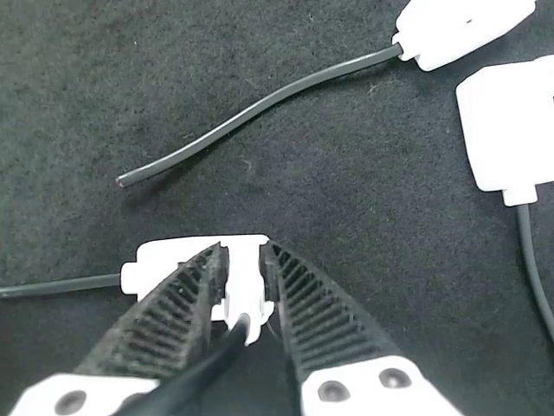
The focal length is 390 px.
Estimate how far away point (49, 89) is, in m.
0.160
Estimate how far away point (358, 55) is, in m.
0.168
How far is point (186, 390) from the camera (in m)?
0.079
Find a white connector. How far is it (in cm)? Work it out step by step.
Position in the image: (506, 100)
Edges: (503, 65), (527, 203)
Size in the image = sqrt((527 - 503)^2 + (203 - 65)^2) = 140 px
Actual size ≈ 5.5 cm
Distance = focal length * actual size / size in the image = 390 * 5.5 / 140 = 15.3 cm
